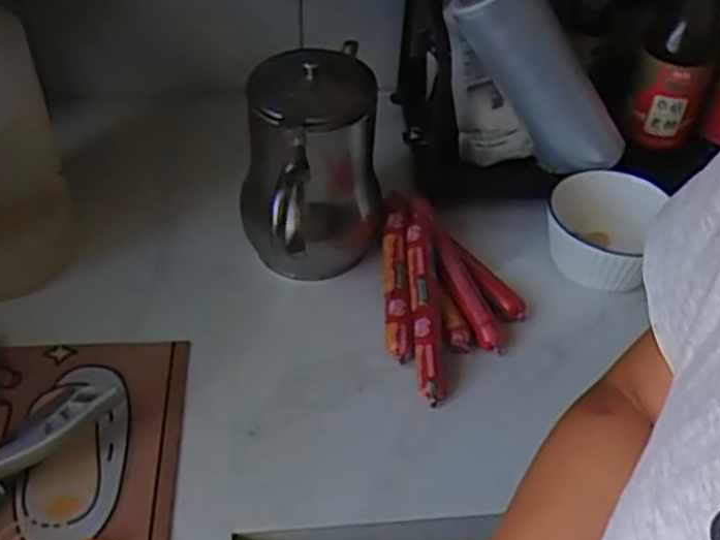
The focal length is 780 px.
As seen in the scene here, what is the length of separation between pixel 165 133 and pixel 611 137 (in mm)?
465

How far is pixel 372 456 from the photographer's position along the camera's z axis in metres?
0.547

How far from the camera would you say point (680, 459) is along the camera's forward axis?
21.3cm

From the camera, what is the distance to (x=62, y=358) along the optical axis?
1.951 feet

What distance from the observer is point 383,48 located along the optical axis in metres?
1.002

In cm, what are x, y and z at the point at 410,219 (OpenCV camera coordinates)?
(4.3, -4.3, 66.4)

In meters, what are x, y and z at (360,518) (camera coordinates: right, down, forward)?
(0.000, 0.165, 0.519)

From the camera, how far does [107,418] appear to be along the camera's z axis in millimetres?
553

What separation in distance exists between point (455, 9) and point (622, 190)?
22.1cm

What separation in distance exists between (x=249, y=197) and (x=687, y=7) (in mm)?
420

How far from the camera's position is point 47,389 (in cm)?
57.5

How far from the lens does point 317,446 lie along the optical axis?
554mm

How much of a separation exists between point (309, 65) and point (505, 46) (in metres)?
0.170

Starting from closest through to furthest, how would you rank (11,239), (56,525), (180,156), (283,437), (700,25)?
(56,525) → (283,437) → (11,239) → (700,25) → (180,156)

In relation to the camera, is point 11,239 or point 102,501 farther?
point 11,239

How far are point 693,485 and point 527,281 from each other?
0.568 m

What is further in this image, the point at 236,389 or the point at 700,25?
the point at 700,25

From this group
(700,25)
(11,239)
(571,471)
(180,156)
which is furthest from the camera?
(180,156)

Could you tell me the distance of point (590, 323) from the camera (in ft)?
2.163

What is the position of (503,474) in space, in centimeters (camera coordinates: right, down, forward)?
(10.1, 14.3, 55.0)

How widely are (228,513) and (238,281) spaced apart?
21.2cm

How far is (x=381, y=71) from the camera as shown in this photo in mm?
1074

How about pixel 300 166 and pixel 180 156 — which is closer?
pixel 300 166
